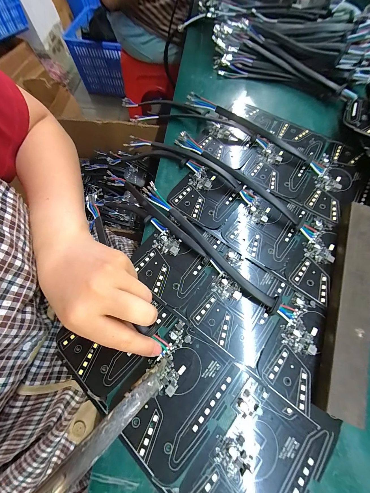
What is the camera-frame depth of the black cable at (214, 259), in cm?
21.2
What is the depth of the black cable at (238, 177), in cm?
24.4
